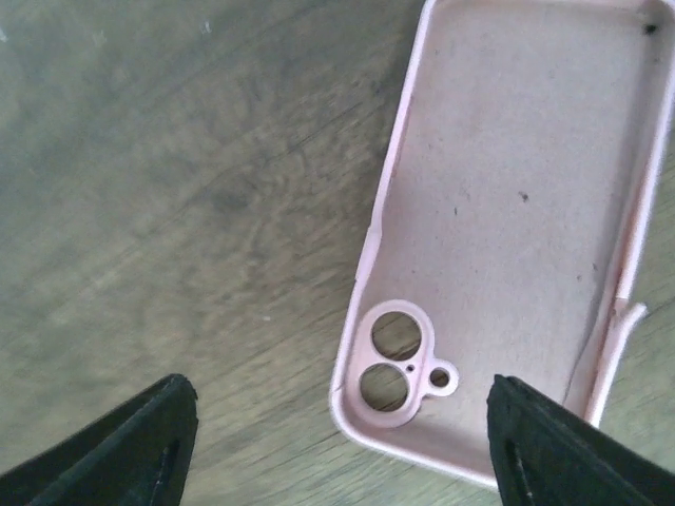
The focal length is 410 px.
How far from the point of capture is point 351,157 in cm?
14.6

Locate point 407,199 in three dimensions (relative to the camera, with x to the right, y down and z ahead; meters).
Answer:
(0.024, -0.018, 0.139)

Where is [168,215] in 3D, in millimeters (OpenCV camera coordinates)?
(-65, -15, 160)

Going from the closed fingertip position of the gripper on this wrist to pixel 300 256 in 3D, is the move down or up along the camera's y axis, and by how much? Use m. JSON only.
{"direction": "up", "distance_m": 0.033}

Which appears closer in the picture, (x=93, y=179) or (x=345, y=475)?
(x=345, y=475)

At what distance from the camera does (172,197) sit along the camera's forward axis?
0.527 feet

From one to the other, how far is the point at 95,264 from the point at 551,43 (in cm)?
18.4

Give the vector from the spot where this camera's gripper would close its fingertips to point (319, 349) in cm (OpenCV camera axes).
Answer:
(-0.7, -0.1, 4.8)

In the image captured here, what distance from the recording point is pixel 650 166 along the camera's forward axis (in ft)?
0.402

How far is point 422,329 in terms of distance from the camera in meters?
0.135

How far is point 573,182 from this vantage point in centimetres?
12.8

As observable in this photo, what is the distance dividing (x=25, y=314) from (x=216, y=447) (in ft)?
0.329

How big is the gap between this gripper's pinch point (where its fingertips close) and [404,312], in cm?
4.9

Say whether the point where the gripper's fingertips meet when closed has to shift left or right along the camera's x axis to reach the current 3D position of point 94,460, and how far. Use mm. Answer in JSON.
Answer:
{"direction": "left", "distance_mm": 37}

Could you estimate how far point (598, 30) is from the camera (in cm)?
12.6

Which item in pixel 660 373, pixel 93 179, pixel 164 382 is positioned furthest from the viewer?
pixel 93 179

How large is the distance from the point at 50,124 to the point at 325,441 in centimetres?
17.3

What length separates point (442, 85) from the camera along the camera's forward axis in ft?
0.448

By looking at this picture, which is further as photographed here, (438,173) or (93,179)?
(93,179)

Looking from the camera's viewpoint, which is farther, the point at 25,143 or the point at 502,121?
the point at 25,143

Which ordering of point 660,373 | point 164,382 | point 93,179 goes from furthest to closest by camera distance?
point 93,179 > point 660,373 > point 164,382

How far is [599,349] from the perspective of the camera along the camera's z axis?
0.125 m

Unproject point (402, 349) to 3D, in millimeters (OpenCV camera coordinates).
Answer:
(22, 32, 136)

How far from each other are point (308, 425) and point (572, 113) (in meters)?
0.134

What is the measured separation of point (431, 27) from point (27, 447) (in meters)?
0.225

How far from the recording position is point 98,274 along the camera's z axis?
165mm

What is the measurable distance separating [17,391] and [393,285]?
161 millimetres
